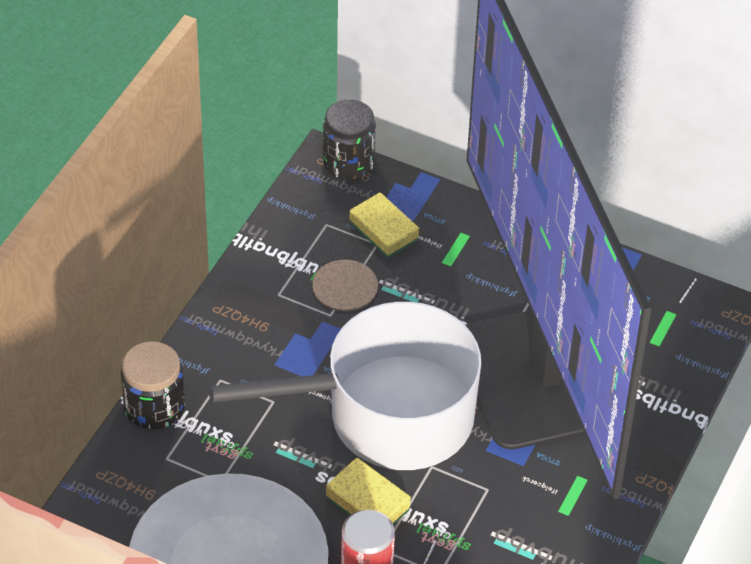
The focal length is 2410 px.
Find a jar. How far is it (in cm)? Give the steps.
Location: (152, 385)
Edge pixels: (148, 341), (156, 428)
Span in pixels = √((156 − 148)² + (428 − 341)²) = 87 px
Actual span ≈ 11.9 cm
Depth = focal length × actual span ÷ span in pixels = 2410 × 11.9 ÷ 87 = 329.6 cm
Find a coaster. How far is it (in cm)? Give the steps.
Location: (345, 285)
Edge pixels: (312, 285), (377, 285)
Span in pixels = 377 − 312 = 65 px
Actual span ≈ 9.2 cm
Depth = focal length × actual span ÷ span in pixels = 2410 × 9.2 ÷ 65 = 341.1 cm
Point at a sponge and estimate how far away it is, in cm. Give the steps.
Location: (383, 225)
Edge pixels: (361, 203), (406, 246)
Span in pixels = √((406 − 361)² + (246 − 203)²) = 62 px
Actual span ≈ 9.4 cm
Depth = focal length × actual span ÷ span in pixels = 2410 × 9.4 ÷ 62 = 365.4 cm
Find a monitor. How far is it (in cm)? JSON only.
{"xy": [555, 264], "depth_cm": 308.0}
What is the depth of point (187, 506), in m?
3.164
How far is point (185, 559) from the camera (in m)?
3.120
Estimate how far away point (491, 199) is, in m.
3.327
